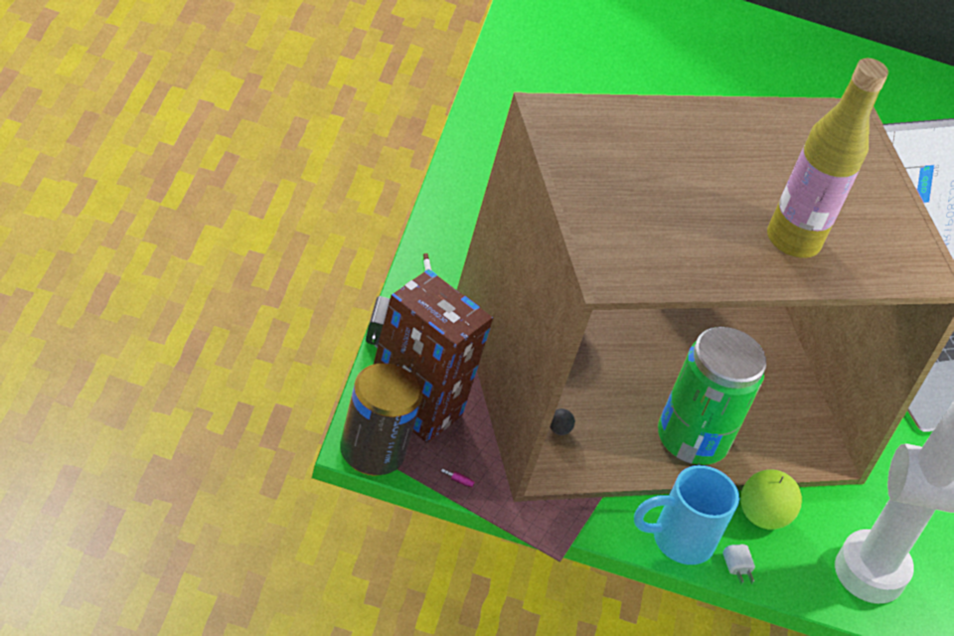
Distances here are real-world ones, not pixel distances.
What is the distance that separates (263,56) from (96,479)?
1187 millimetres

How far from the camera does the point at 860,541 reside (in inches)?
81.13

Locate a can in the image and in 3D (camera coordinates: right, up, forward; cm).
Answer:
(381, 418), at (-10.1, -10.6, 194.9)

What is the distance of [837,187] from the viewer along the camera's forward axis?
1.852 metres

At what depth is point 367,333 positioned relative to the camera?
2144 millimetres

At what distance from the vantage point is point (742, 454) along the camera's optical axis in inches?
84.43

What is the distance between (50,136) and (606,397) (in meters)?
1.810

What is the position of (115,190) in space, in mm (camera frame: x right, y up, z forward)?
(-694, 245, 3550)

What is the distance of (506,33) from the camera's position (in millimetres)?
2617

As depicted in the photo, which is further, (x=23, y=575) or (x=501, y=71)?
(x=23, y=575)

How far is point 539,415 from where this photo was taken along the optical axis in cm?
195.0

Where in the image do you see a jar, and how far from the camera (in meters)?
(712, 396), 2.030 meters

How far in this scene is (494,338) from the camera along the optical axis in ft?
6.867

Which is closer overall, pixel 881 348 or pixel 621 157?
pixel 621 157

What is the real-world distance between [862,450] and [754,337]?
0.213 m

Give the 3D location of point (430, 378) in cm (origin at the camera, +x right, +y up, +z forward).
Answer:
(-5.0, -6.5, 200.6)

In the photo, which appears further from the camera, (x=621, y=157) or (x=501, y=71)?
(x=501, y=71)

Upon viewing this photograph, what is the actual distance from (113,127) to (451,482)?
185.7 cm

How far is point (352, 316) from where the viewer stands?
3453 millimetres
